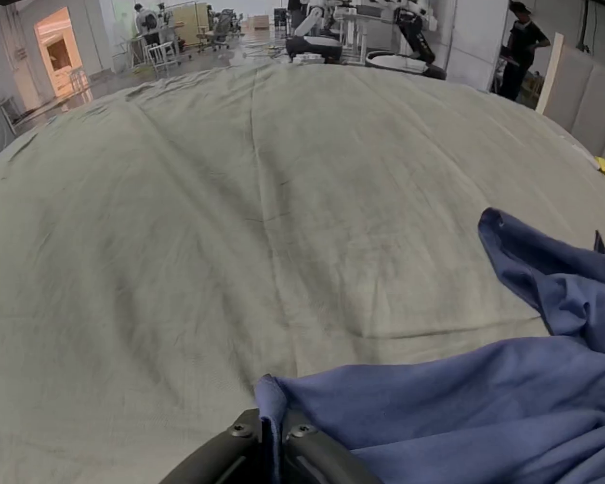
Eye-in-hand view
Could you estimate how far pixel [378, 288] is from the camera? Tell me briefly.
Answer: About 134 mm from the camera.
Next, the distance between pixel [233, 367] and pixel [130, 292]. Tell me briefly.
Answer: I'd say 72 mm.
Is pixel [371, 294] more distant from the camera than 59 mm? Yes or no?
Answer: yes
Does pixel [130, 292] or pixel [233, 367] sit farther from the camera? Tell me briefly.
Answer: Pixel [130, 292] is further.
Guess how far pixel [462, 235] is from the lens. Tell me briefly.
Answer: 169 mm.
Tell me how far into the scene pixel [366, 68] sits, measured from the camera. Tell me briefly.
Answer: Its depth is about 608 mm.
